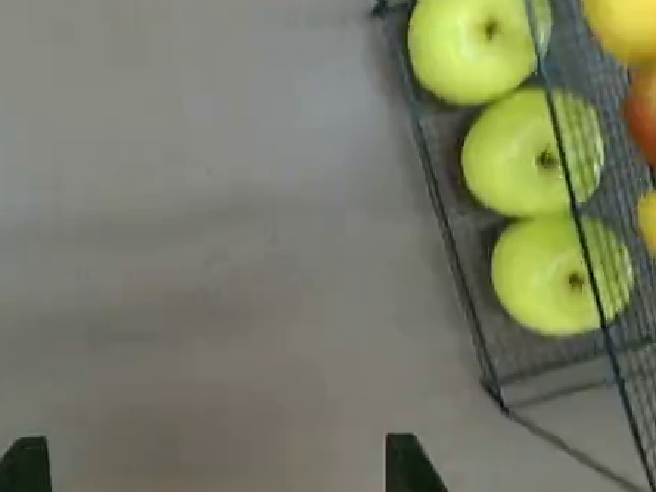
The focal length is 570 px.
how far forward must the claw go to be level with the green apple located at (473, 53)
Approx. 31.3cm.

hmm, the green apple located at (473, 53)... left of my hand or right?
Right.

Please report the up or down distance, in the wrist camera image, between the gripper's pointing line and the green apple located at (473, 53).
Up by 16.6cm.

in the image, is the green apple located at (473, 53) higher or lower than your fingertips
Higher.

